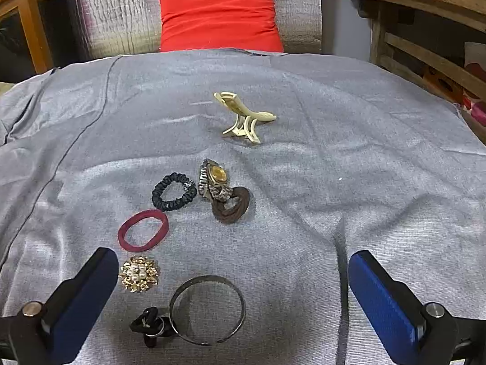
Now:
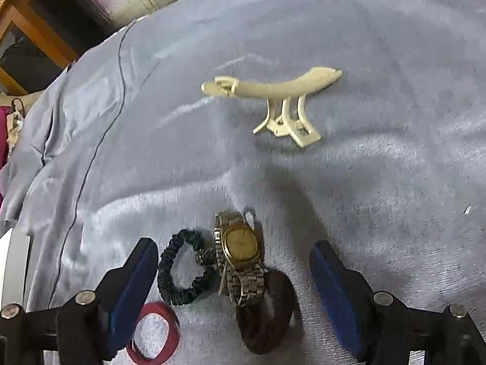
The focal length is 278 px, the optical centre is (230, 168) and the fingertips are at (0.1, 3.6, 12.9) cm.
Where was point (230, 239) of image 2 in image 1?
[213, 169]
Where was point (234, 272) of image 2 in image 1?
[216, 183]
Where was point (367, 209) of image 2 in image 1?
[285, 170]
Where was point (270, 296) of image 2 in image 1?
[233, 199]
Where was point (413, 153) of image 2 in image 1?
[310, 152]
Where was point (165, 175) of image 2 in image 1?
[154, 150]
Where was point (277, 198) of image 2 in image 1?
[238, 159]
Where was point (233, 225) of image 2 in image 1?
[214, 165]
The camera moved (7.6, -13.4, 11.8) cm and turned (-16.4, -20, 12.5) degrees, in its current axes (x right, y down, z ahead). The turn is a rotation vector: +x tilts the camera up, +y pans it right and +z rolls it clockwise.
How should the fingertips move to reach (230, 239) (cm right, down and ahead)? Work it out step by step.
Same point in image 1: (213, 169)
Lens distortion: small
With the camera's turn undone = (213, 169) rotated by (16.4, 20, -12.5) degrees = (305, 78)
Shift in y = 78 − 239 = -161 px
Pixels from centre = 78 − 168 = -90 px
Depth = (focal length × move down − pixels from centre × move ahead) / shift = (278 × (-13.4) − (-90) × 11.8) / (-161) = (-3725.2 − (-1062)) / (-161) = -2663.2 / (-161) = 16.5 cm
Right of the camera = (x − centre x) × depth / focal length = (230 − 230) × 16.5 / 278 = 0.0 cm
Down from the camera = (y − centre y) × depth / focal length = (239 − 168) × 16.5 / 278 = 4.2 cm
From the fingertips = (right, down, depth) − fingertips = (0.0, 4.2, 16.5) − (0.1, 3.6, 12.9) = (-0.1, 0.6, 3.6) cm
Between the fingers? no
